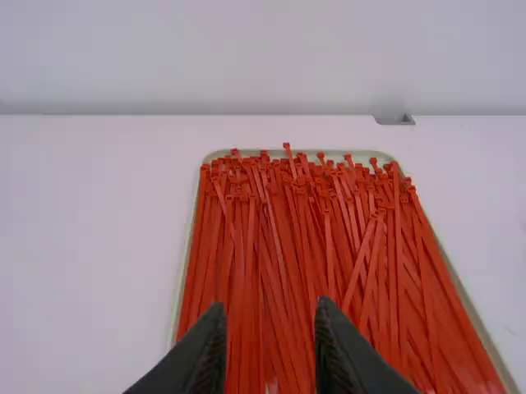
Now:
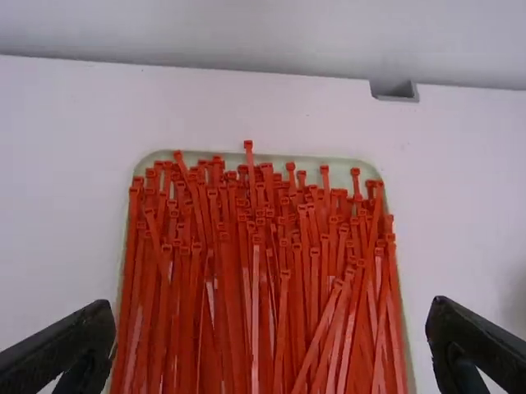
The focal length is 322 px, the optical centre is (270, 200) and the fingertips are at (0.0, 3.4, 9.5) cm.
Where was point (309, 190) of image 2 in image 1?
[337, 167]
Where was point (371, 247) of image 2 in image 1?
[396, 197]
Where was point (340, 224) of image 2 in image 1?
[367, 185]
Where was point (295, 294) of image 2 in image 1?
[337, 226]
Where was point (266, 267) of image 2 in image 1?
[310, 209]
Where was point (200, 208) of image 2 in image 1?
[253, 177]
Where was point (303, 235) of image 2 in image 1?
[337, 189]
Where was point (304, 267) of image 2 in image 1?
[342, 209]
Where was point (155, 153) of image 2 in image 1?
[217, 152]
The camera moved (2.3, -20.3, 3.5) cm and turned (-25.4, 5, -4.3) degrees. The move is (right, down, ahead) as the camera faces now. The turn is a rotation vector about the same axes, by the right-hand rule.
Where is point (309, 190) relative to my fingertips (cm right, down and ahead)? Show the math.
Match in image 1: (337, 167)
Lens distortion: small
Corrected for the turn = (337, 167) rotated by (25.4, -5, 4.3) degrees = (324, 12)
Shift in y = 12 - 190 = -178 px
Pixels from centre = 12 - 200 = -188 px
Depth = (focal length · move down - pixels from centre · move ahead) / shift = (322 · (-20.3) - (-188) · 3.5) / (-178) = (-6536.6 - (-658)) / (-178) = -5878.6 / (-178) = 33.0 cm
Right of the camera = (x - centre x) · depth / focal length = (309 - 270) · 33.0 / 322 = 4.0 cm
Down from the camera = (y - centre y) · depth / focal length = (190 - 200) · 33.0 / 322 = -1.0 cm
From the fingertips = (right, down, depth) - fingertips = (4.0, -1.0, 33.0) - (0.0, 3.4, 9.5) = (4.0, -4.4, 23.5) cm
Between the fingers? no
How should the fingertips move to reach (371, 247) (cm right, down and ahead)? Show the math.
Match in image 1: (396, 197)
Lens distortion: small
Corrected for the turn = (396, 197) rotated by (25.4, -5, 4.3) degrees = (381, 56)
Shift in y = 56 - 247 = -191 px
Pixels from centre = 56 - 200 = -144 px
Depth = (focal length · move down - pixels from centre · move ahead) / shift = (322 · (-20.3) - (-144) · 3.5) / (-191) = (-6536.6 - (-504)) / (-191) = -6032.6 / (-191) = 31.6 cm
Right of the camera = (x - centre x) · depth / focal length = (371 - 270) · 31.6 / 322 = 9.9 cm
Down from the camera = (y - centre y) · depth / focal length = (247 - 200) · 31.6 / 322 = 4.6 cm
From the fingertips = (right, down, depth) - fingertips = (9.9, 4.6, 31.6) - (0.0, 3.4, 9.5) = (9.9, 1.2, 22.1) cm
Between the fingers? no
